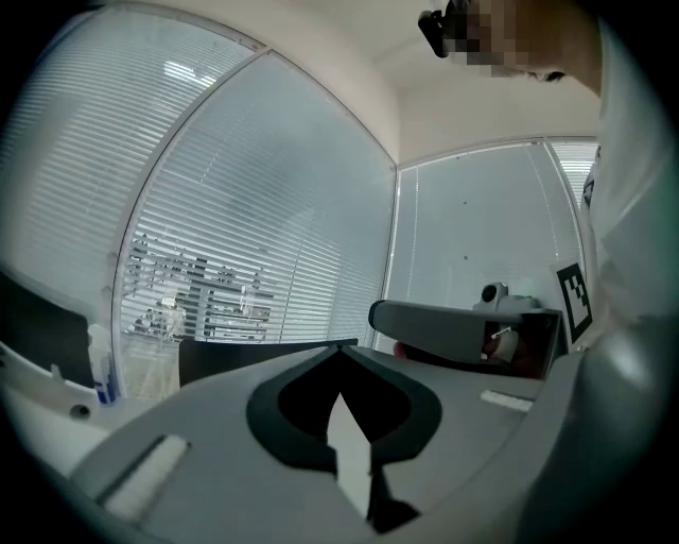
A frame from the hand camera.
Q1. What's the distance to point x=232, y=329 from the camera position, in cm?
A1. 43.6

Q2. From the camera's point of view, which is nearer: point x=479, y=349 or point x=343, y=243?
A2. point x=479, y=349

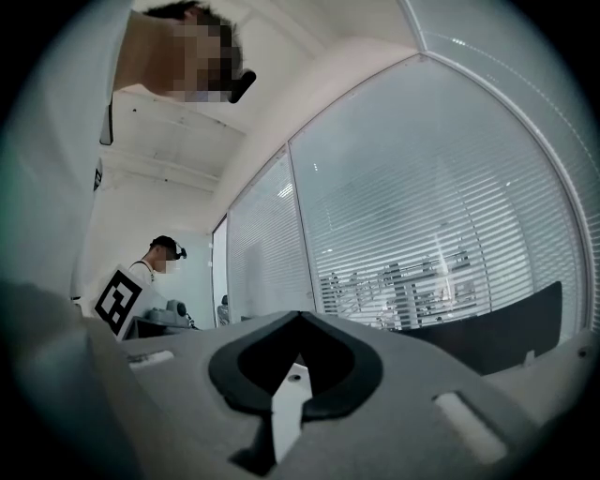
Q3. What's the distance to point x=238, y=230 from the camera position, in cm?
A3. 134.6

Q4. From the camera's point of view, which is nearer: point x=336, y=227 or point x=277, y=186?
A4. point x=336, y=227

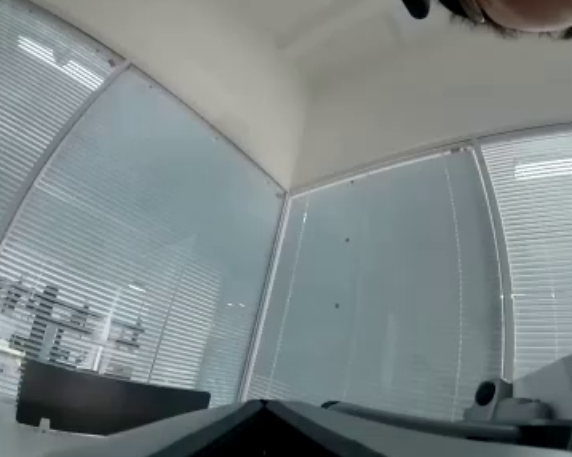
Q5. What's the distance to point x=246, y=235 from the camera position, in cm?
A5. 132.5

Q6. From the camera's point of view, which is nearer: point x=282, y=392 or point x=123, y=393?
A6. point x=123, y=393

